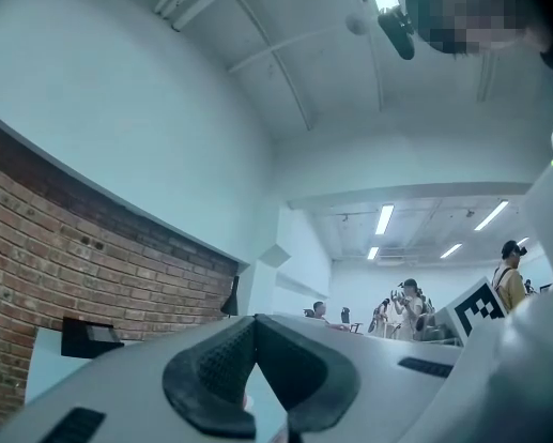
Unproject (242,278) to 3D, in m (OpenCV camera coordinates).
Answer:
(-0.294, 0.503, 1.337)

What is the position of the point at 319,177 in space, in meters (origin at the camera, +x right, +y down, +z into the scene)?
(0.437, -0.452, 1.631)

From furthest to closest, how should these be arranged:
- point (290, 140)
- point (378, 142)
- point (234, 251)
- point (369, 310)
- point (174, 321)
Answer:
point (369, 310) > point (290, 140) > point (378, 142) > point (234, 251) > point (174, 321)

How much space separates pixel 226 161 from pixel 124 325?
1.272 m

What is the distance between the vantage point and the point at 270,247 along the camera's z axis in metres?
1.372

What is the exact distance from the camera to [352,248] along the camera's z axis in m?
5.132

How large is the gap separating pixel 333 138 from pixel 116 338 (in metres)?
2.438

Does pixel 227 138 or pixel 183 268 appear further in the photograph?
pixel 227 138

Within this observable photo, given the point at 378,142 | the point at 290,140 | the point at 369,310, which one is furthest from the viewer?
the point at 369,310

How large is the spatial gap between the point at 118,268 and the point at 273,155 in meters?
1.974

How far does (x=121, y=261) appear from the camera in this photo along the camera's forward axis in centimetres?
56.7

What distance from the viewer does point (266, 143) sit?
6.217 ft

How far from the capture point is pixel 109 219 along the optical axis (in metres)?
0.539

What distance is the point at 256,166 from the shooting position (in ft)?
5.276

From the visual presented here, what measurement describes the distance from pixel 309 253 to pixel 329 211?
3.361 feet

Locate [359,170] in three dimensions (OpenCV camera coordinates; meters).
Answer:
(0.800, -0.490, 1.476)

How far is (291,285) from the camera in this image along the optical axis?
257.3 cm

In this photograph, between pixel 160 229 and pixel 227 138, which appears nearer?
pixel 160 229

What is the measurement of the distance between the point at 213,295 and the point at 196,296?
0.170 metres

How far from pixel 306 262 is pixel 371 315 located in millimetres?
3567

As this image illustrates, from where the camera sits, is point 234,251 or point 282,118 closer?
point 234,251

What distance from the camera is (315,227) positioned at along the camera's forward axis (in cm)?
370.1

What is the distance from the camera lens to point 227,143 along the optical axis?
1.217 metres
